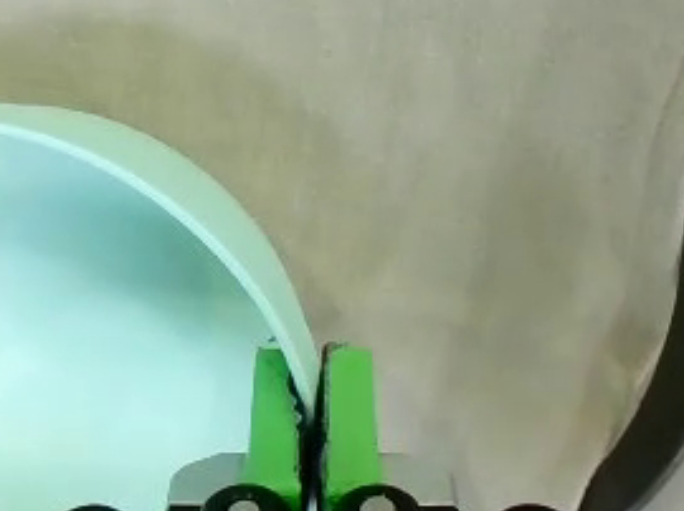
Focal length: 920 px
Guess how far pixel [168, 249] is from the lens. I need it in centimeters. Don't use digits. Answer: Seventeen centimetres.
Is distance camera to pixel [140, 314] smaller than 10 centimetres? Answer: No.
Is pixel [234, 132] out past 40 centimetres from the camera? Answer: No.
